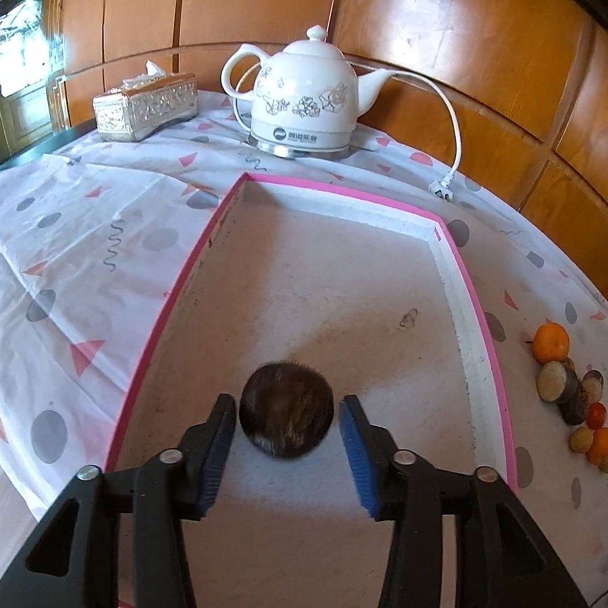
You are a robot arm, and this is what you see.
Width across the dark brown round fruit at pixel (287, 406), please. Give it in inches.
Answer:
approximately 1.6 in
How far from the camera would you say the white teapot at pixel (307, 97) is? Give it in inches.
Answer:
approximately 10.4 in
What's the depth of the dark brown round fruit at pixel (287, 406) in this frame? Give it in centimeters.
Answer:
approximately 11.3 cm
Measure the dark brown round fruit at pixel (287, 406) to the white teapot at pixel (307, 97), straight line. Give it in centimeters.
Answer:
approximately 34.2 cm
